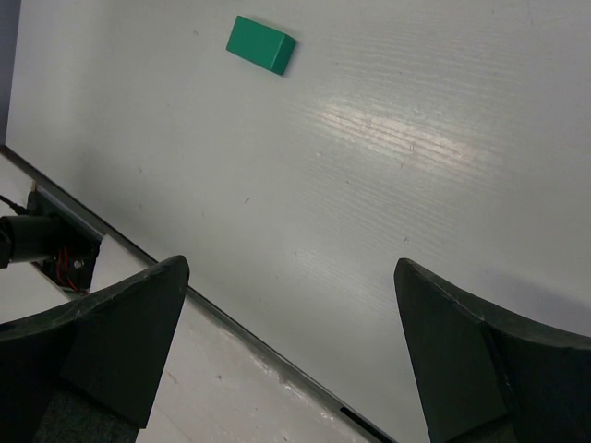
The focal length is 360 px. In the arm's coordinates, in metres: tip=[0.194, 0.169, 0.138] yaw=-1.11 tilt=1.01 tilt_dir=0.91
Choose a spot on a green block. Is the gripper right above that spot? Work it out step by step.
Green block: at (255, 41)
Going straight down, the gripper lands at: (395, 246)
Gap right in the image ~ -0.111 m
Gap up in the image ~ 0.163 m
Image right, in the arm's axes = (cos(yaw), sin(yaw)) = (cos(-1.11), sin(-1.11)) = (0.445, -0.896)
Image up, in the arm's axes = (-sin(yaw), cos(yaw)) = (0.896, 0.445)
Move = gap right * image right + gap up * image up = -0.111 * (0.445, -0.896) + 0.163 * (0.896, 0.445) = (0.097, 0.172) m
New position = tip + move = (0.194, 0.169) + (0.097, 0.172) = (0.291, 0.341) m
Distance to move = sqrt(0.097**2 + 0.172**2) = 0.197 m
Lined up (within 0.02 m)? 0.197 >= 0.02, so no
